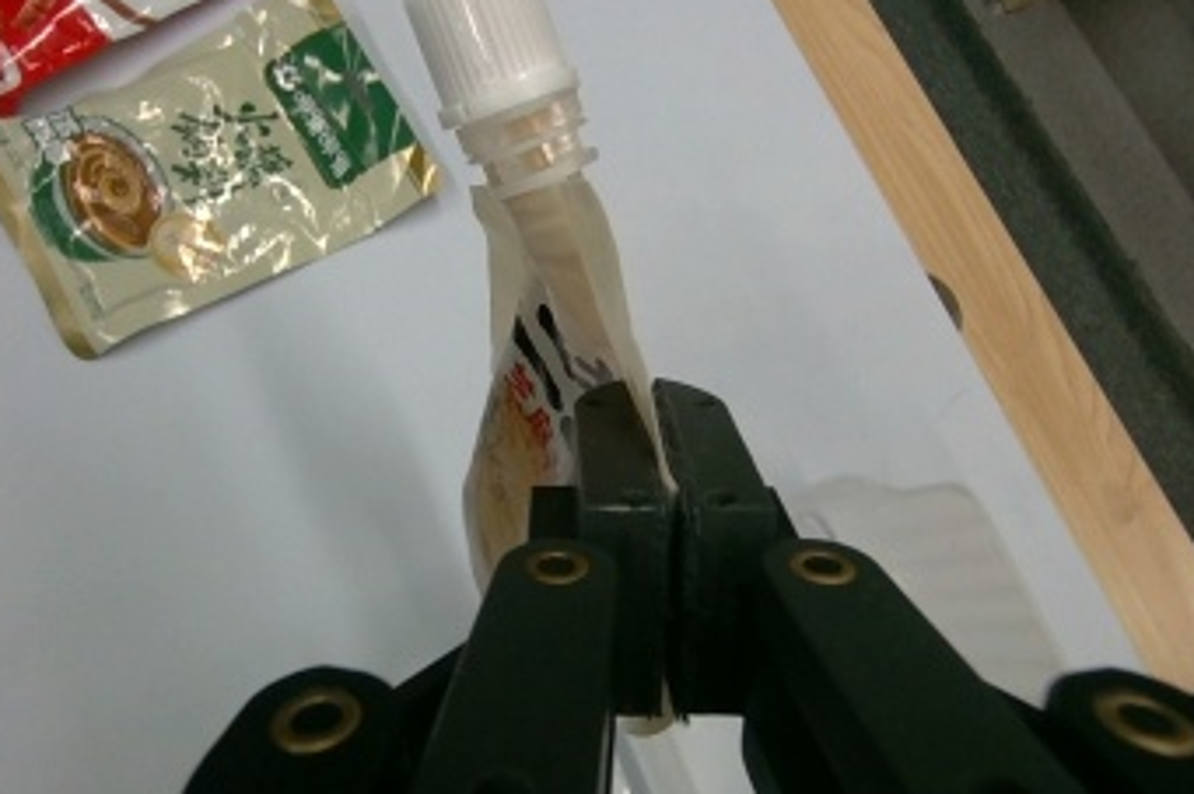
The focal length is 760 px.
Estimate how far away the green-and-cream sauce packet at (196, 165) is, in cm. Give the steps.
Actual size: about 17.4 cm
Edge pixels: (19, 243), (382, 85)
Size in pixels = sqrt((382 - 19)^2 + (243 - 85)^2) = 396 px
Depth = focal length * actual size / size in pixels = 760 * 17.4 / 396 = 33.4 cm
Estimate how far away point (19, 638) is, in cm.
28.9
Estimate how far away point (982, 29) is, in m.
1.344
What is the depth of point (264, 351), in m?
0.338
